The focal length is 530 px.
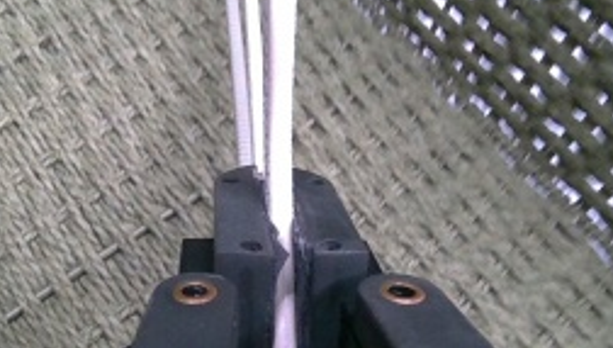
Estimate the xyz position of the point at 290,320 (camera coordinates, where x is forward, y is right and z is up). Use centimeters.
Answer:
(9.1, -0.3, -2.5)

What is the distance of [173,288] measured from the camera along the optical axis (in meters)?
0.07

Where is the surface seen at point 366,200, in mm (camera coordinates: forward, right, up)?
(225, 24, -11)

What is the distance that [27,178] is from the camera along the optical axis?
0.20 metres

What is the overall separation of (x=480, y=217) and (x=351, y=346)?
0.16 metres

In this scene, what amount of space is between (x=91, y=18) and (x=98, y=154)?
0.233ft

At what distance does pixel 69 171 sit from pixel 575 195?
0.21m

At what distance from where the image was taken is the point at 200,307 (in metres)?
0.07

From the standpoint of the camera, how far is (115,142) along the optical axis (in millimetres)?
213

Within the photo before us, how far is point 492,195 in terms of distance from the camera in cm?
23.9

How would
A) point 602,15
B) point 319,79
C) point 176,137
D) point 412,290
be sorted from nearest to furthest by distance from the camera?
point 412,290
point 602,15
point 176,137
point 319,79

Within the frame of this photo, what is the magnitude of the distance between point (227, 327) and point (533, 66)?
0.642ft

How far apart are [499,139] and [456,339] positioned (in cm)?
19.8

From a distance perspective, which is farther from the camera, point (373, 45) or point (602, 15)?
point (373, 45)

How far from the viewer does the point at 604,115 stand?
0.700 ft

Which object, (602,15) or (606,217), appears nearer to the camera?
(602,15)

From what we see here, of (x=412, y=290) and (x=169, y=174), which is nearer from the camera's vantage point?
(x=412, y=290)

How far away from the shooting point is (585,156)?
0.23 meters

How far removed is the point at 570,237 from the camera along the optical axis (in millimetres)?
238

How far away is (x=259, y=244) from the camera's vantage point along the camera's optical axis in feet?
0.28

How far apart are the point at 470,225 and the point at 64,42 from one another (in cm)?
19.3

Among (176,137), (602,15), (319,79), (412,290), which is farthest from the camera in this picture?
(319,79)

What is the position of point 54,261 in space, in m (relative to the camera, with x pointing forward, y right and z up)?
(0.185, -0.094, -0.032)
